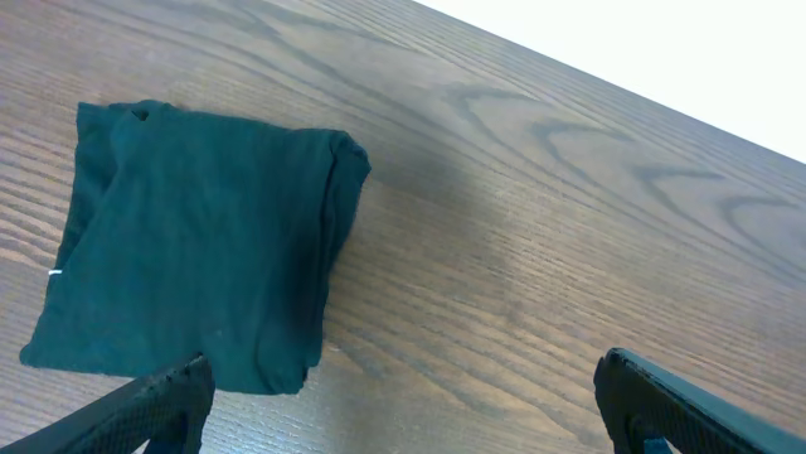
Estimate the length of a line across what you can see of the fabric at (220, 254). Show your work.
True span ≈ 16.8 cm
Endpoints: (65, 229), (327, 272)
Apparent span = sqrt((327 - 65)^2 + (272 - 229)^2) = 266 px
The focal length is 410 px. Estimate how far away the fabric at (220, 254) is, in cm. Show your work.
Depth = focal length * true span / apparent span = 410 * 16.8 / 266 = 25.9 cm
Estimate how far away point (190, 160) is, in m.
0.277
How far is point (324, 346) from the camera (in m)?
0.275
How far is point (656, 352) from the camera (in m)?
0.329
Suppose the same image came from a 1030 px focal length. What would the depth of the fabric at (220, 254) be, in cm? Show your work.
Depth = focal length * true span / apparent span = 1030 * 16.8 / 266 = 65.1 cm
